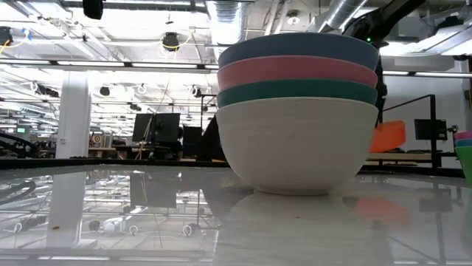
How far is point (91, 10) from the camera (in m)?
0.419
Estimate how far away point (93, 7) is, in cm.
41.7
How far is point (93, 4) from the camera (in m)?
0.415
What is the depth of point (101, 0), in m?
0.460
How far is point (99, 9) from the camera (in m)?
0.423
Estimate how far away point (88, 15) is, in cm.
42.6
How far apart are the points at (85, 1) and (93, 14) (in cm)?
2.1
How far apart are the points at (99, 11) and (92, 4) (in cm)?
1.4
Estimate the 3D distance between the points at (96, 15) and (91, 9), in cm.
1.1
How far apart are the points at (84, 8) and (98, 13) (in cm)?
2.3
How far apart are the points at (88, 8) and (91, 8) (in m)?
0.003
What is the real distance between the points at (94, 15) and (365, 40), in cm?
62.0
